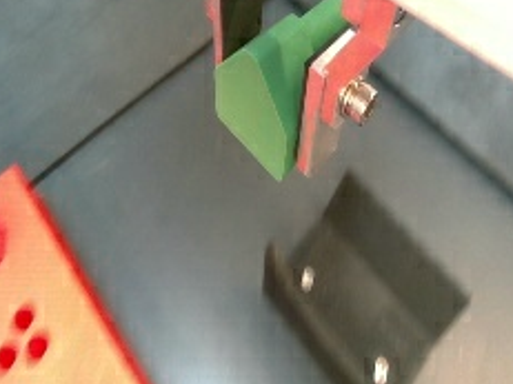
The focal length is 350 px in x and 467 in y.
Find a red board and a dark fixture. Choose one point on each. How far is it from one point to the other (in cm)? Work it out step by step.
Red board: at (52, 340), depth ~ 23.4 cm
Dark fixture: at (374, 307), depth ~ 28.6 cm
Difference across the image ~ 23.7 cm
Depth difference = 28.6 - 23.4 = 5.2 cm
Straight-line distance = sqrt(difference across the image**2 + depth difference**2) = sqrt(23.7**2 + 5.2**2) = 24.3 cm
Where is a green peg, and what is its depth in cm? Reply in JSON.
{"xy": [267, 92], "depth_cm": 13.0}
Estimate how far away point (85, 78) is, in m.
0.345
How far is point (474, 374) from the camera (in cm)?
27.3
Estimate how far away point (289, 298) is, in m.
0.243
